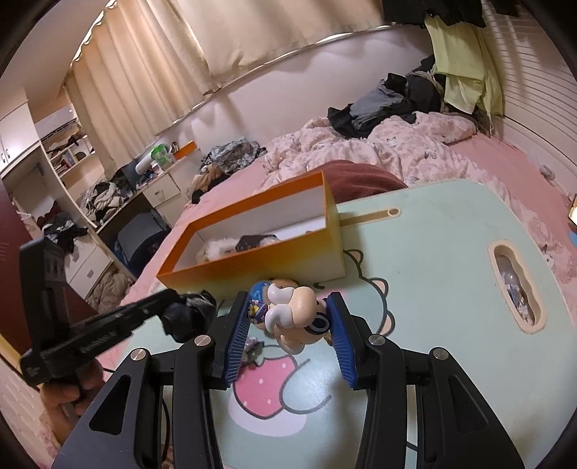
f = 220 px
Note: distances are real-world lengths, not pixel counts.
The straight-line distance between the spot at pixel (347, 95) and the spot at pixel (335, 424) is 1432 mm.
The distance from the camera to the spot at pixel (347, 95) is 1081 mm.
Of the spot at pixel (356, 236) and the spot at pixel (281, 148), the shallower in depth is the spot at pixel (356, 236).
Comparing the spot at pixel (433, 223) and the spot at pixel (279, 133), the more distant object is the spot at pixel (279, 133).
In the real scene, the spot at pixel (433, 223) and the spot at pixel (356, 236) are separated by 96 mm, point to point.
